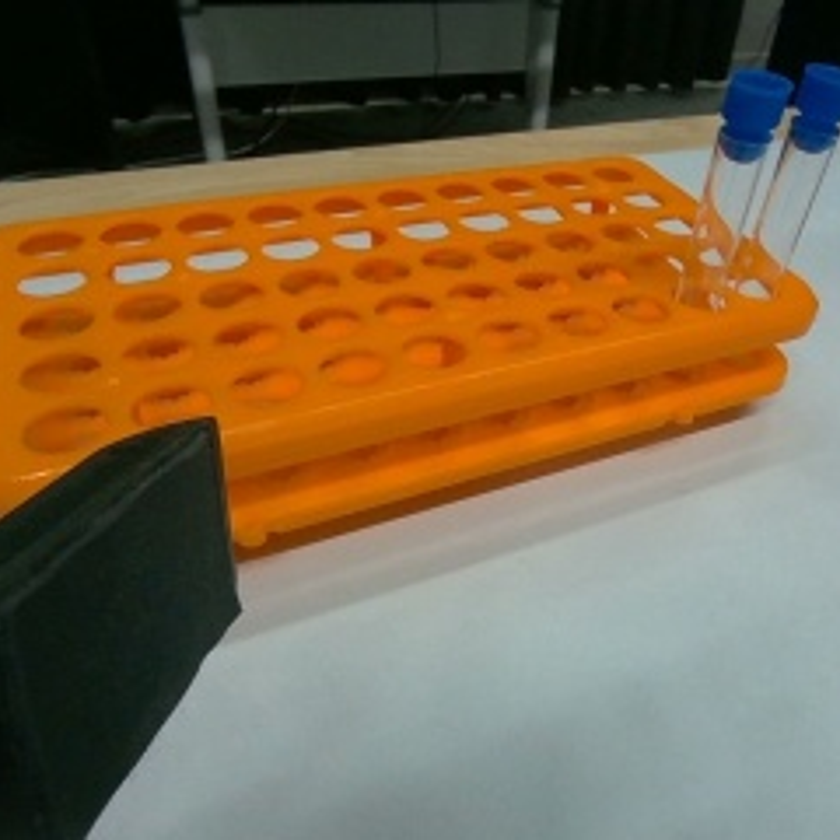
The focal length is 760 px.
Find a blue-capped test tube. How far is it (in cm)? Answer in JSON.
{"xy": [757, 96], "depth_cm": 19.3}
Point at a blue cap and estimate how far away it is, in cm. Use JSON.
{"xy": [831, 89], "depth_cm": 20.2}
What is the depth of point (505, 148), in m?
0.497
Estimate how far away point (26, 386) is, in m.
0.185
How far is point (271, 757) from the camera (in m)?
0.169
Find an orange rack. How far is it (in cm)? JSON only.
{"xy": [421, 330], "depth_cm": 21.4}
